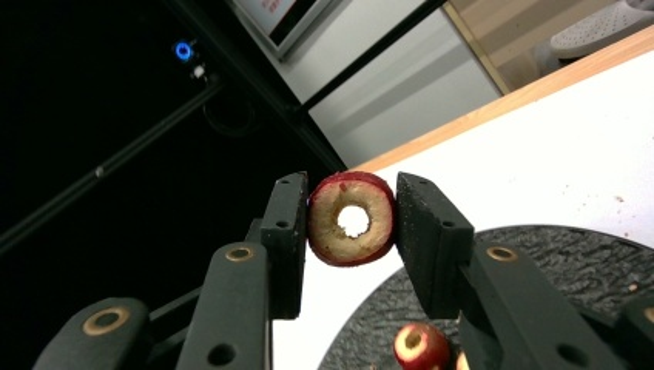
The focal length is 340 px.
In this image, the depth of point (596, 17) is roughly 1.298 m.
Compared with point (315, 324), point (235, 28) is farther from the lens by 1.028 m.
How much farther point (495, 85) is than point (606, 99) from the camera: 1.019 m.
Looking at point (397, 221) and point (580, 104), the one further back is point (580, 104).
A straight line from point (580, 104) to point (397, 221) would be 0.268 m long.
